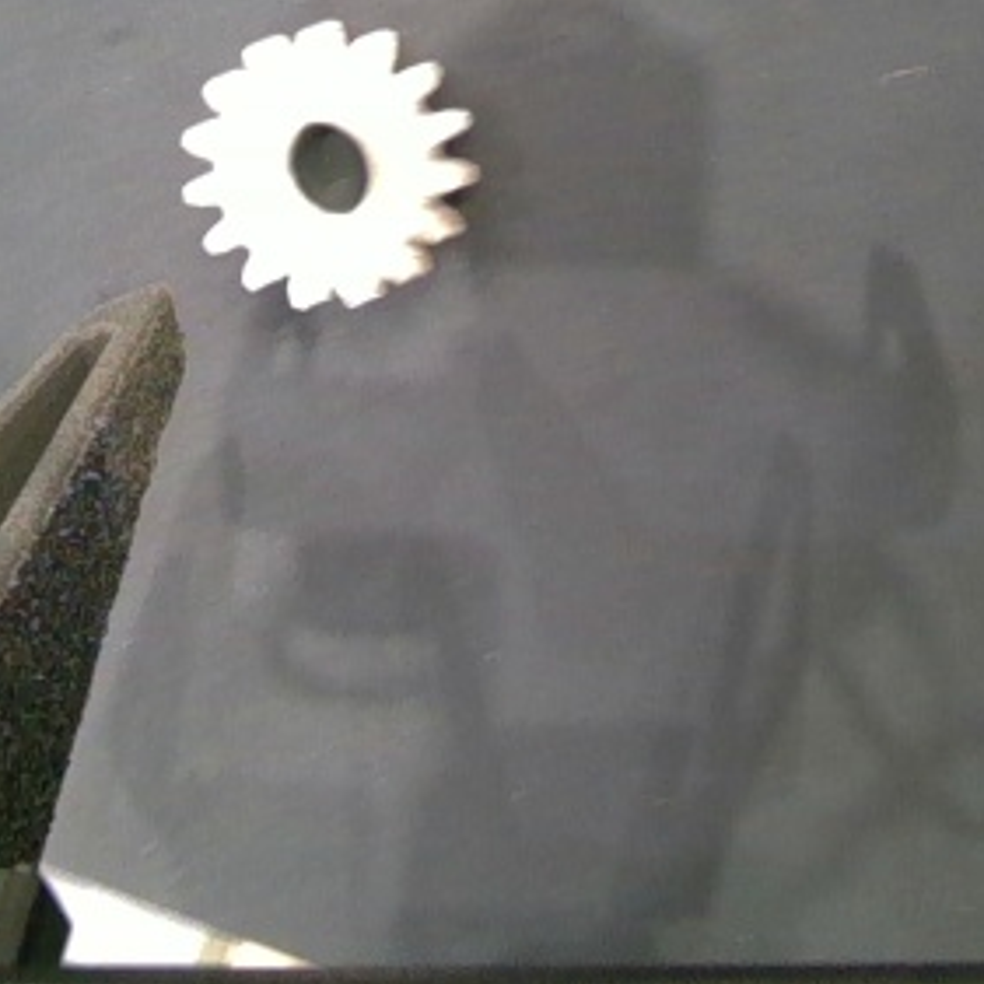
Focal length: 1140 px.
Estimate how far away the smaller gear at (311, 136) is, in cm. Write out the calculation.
Real span ≈ 4.1 cm
Edges: (259, 44), (394, 281)
Span in pixels = √((394 − 259)² + (281 − 44)²) = 273 px
Depth = focal length × real span ÷ span in pixels = 1140 × 4.1 ÷ 273 = 17.1 cm
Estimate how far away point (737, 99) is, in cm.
19.3
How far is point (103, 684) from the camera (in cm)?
22.3
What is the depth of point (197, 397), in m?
0.208
